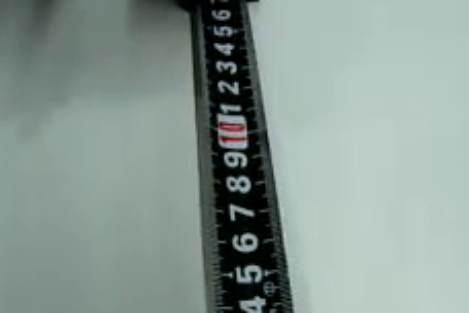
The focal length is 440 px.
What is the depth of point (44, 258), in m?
0.147
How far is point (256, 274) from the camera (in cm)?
12.0
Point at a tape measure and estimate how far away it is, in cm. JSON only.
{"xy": [251, 309], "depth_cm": 11.6}
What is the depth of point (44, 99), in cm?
17.3
